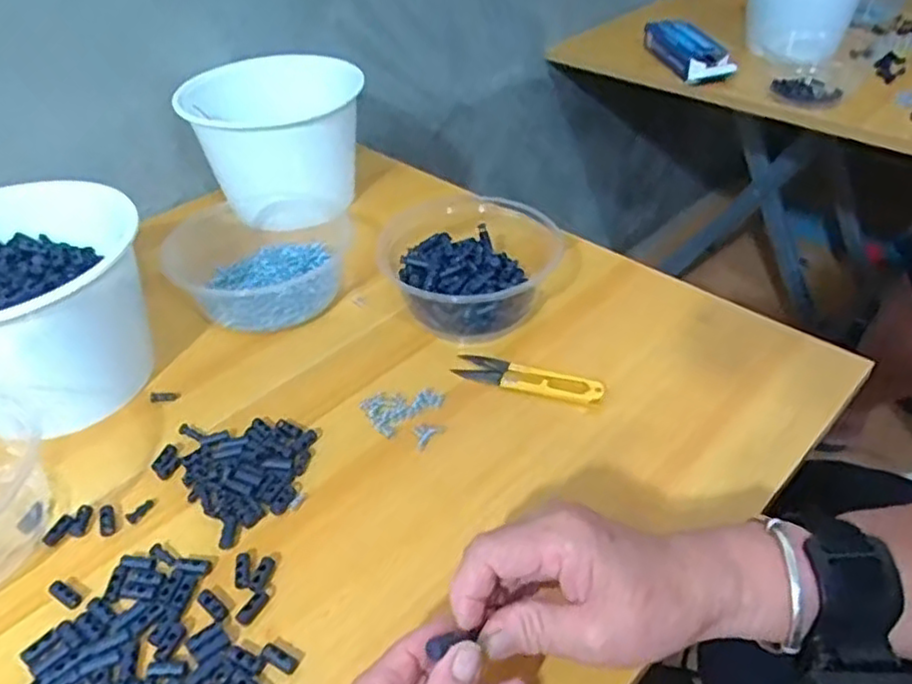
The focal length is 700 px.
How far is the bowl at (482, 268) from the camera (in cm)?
53.8
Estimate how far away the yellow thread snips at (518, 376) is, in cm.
47.6
